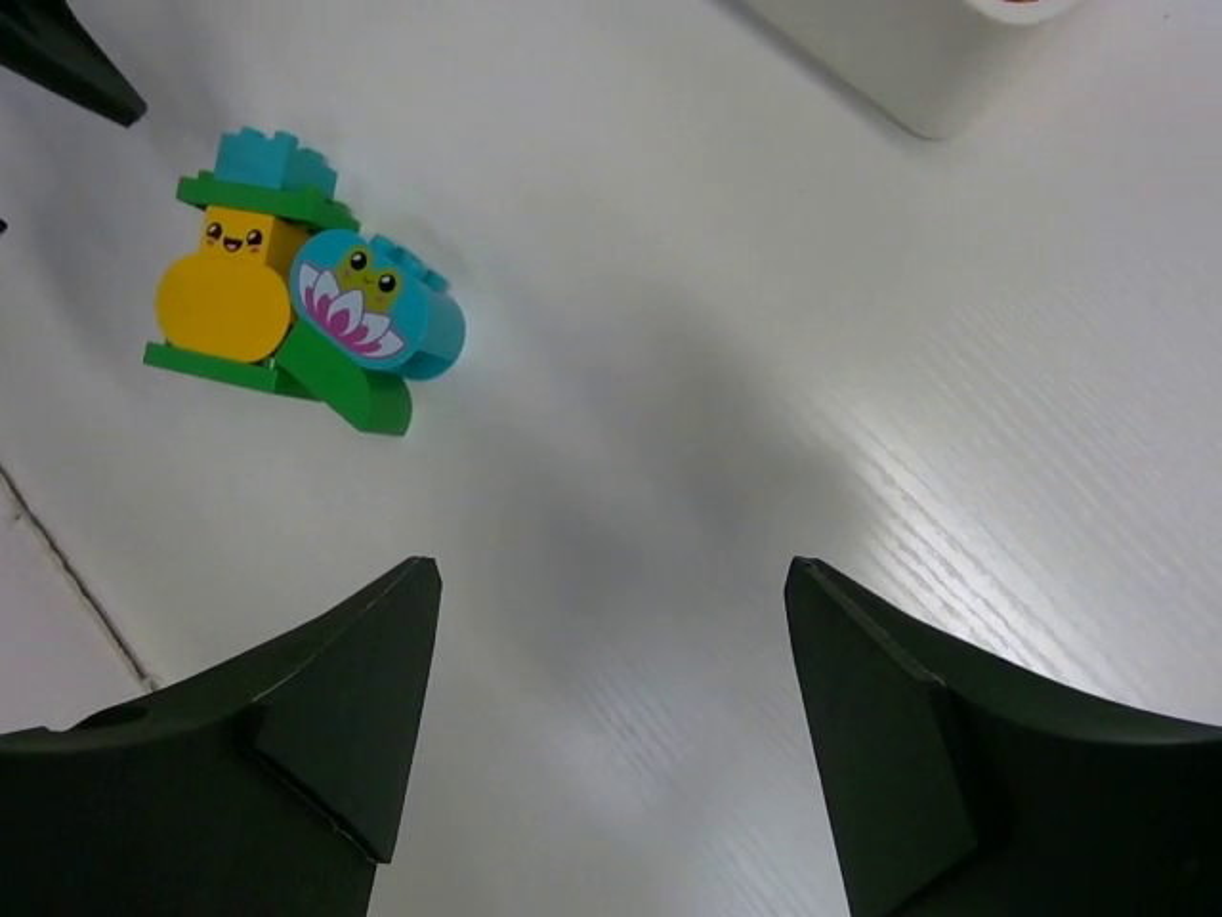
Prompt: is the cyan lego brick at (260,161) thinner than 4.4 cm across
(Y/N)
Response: Y.

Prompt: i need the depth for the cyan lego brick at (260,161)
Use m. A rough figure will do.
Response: 0.29 m.

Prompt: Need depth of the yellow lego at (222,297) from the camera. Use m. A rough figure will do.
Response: 0.29 m.

